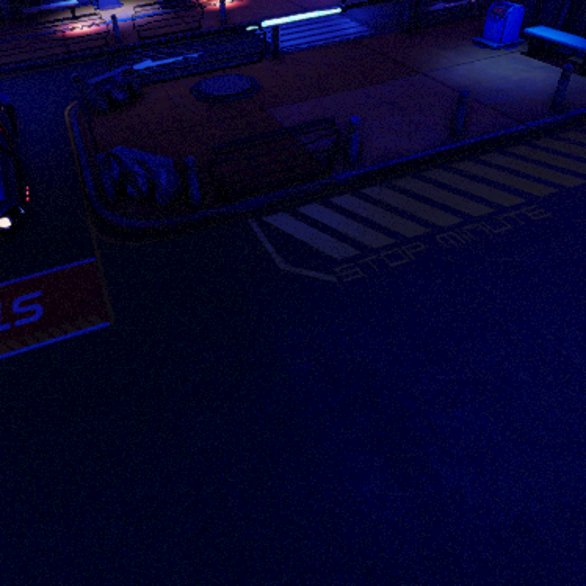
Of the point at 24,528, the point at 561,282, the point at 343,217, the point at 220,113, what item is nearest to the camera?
the point at 24,528

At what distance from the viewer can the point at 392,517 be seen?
599 cm

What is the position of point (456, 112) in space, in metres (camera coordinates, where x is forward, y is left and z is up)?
(11.37, -3.62, 4.11)

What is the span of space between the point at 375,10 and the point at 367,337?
17.9m

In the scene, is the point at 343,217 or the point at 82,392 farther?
the point at 343,217

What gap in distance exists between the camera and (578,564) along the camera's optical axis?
5.75 metres

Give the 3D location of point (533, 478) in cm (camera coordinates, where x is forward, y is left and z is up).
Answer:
(635, -264, -202)

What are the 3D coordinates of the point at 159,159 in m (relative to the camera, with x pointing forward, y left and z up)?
(9.54, 2.70, 2.70)

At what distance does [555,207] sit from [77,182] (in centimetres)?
1001

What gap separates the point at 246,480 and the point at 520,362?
406 centimetres

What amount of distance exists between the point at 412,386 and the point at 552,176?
639cm

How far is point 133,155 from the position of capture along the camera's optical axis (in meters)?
9.65

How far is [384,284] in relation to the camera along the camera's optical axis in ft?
28.1

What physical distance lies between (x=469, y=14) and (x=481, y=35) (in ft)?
10.3

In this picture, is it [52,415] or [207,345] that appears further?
[207,345]

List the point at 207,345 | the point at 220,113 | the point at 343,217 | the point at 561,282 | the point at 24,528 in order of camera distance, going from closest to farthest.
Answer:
the point at 24,528
the point at 207,345
the point at 561,282
the point at 343,217
the point at 220,113

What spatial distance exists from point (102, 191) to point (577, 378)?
898 cm

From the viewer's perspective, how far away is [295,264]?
8922mm

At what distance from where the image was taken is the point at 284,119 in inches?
497

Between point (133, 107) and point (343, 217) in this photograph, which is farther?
point (133, 107)

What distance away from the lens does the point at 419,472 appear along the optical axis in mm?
6356

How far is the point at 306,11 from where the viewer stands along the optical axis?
19919mm

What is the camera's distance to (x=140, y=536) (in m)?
5.73
